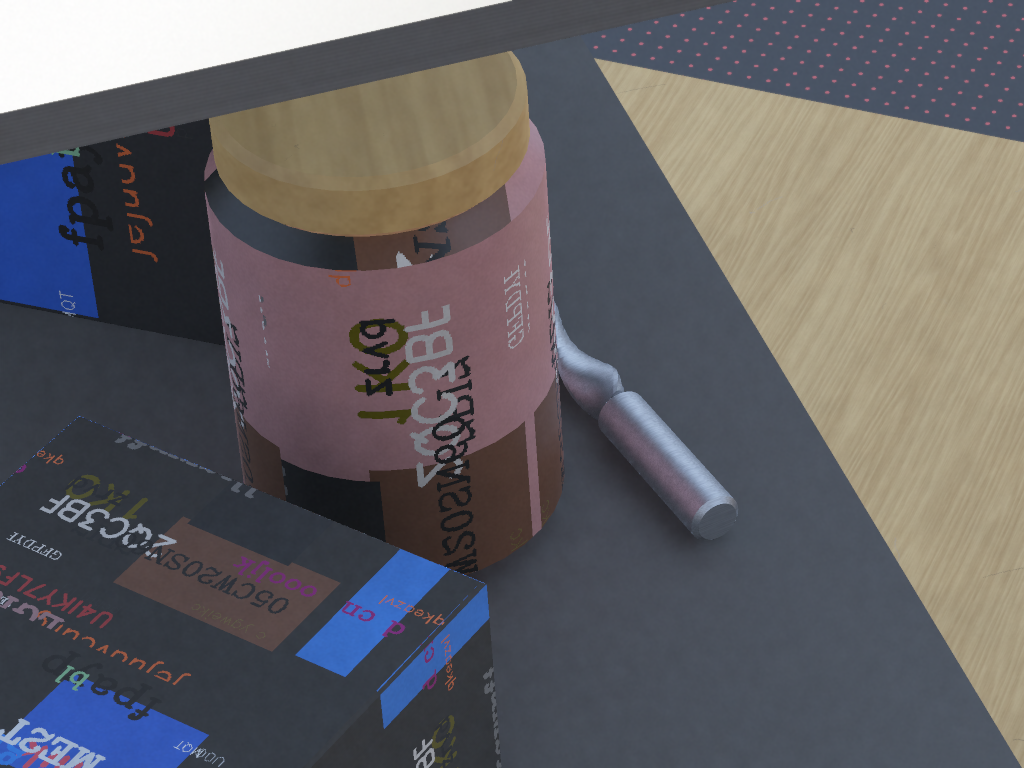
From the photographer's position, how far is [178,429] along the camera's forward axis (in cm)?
85.5

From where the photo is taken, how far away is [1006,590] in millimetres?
1227

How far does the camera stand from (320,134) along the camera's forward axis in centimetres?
74.8

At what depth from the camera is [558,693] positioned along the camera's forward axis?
30.70 inches

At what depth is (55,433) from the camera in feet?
2.810

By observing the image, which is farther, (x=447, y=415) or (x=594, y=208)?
(x=594, y=208)

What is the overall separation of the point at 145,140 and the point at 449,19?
15.10 inches

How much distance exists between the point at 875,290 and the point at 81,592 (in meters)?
0.677

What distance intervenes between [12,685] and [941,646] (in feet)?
0.674

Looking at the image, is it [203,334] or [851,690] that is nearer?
[851,690]

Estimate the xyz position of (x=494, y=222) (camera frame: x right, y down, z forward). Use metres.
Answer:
(-0.004, -0.033, 0.753)

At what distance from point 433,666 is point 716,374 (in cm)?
17.3

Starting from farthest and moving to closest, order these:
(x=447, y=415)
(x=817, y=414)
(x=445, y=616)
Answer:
(x=817, y=414) > (x=447, y=415) > (x=445, y=616)

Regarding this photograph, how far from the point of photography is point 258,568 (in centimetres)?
72.3

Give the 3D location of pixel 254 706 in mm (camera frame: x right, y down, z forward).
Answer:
(-49, 61, 693)

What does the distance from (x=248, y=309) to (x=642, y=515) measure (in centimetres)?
11.1

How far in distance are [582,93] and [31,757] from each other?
0.322 meters

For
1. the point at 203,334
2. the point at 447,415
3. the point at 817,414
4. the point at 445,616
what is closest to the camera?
the point at 445,616

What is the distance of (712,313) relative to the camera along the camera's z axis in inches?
34.56

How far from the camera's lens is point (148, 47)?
467 mm

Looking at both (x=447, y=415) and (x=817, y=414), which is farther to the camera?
(x=817, y=414)

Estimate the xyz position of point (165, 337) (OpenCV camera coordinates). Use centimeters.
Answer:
(-8.4, -1.1, 88.2)

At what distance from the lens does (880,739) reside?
764 mm
